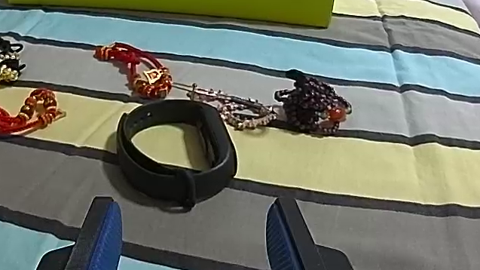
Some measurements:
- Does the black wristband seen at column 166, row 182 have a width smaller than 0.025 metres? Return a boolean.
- False
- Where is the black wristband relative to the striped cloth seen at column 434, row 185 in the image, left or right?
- Left.
